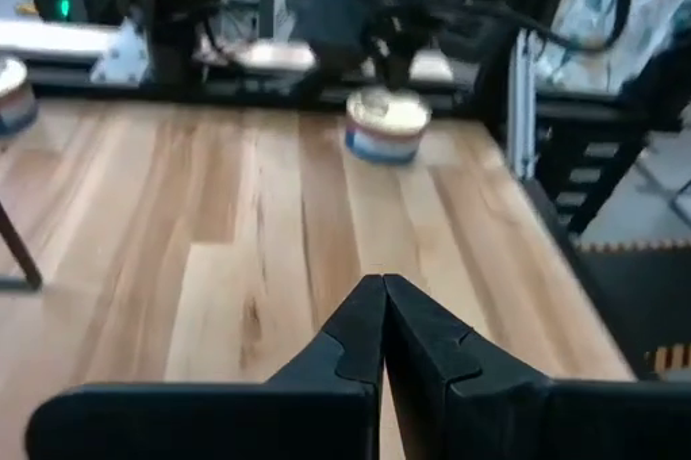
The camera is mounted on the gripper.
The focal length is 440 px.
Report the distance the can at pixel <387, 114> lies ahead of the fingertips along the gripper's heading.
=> 0.366 metres
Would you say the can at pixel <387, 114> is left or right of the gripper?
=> right
